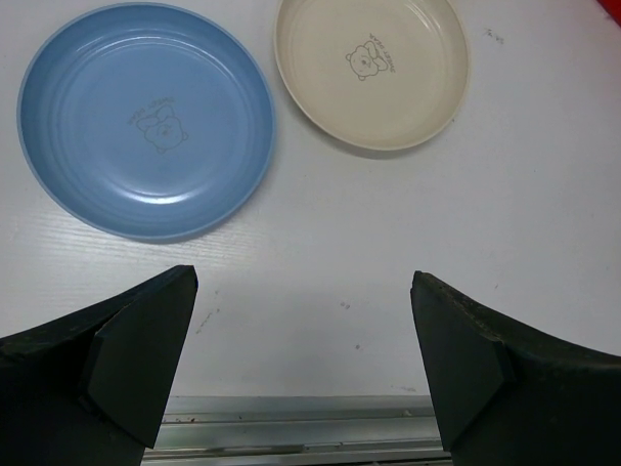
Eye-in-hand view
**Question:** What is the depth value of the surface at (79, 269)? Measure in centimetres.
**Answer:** 32.8

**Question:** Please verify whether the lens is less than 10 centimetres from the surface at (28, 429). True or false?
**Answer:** True.

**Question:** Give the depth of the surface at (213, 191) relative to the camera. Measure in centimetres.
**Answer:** 35.2

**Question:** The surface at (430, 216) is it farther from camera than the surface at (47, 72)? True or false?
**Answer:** True.

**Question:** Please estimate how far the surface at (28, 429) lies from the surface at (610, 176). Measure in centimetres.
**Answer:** 56.1

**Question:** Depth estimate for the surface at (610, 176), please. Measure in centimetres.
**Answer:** 45.5

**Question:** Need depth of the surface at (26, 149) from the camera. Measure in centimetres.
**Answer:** 30.6

